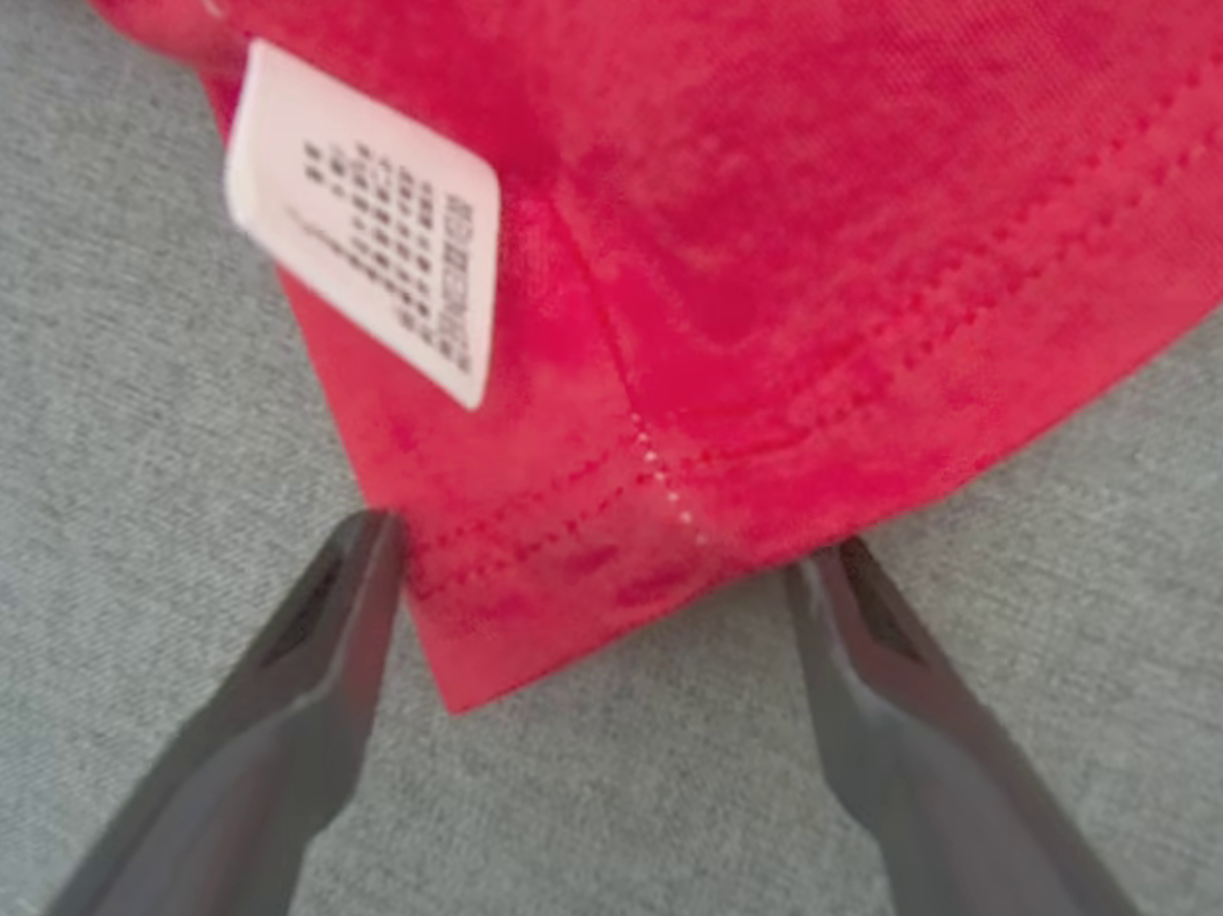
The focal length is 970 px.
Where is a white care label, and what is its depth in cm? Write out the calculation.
Location: (366, 219)
Edges: (238, 106), (495, 300)
Span in pixels = sqrt((495 - 238)^2 + (300 - 106)^2) = 322 px
Physical span: about 2.6 cm
Distance from the camera = focal length * physical span / span in pixels = 970 * 2.6 / 322 = 7.8 cm
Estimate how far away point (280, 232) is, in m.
0.07
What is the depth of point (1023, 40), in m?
0.08
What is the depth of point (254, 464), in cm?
11.3
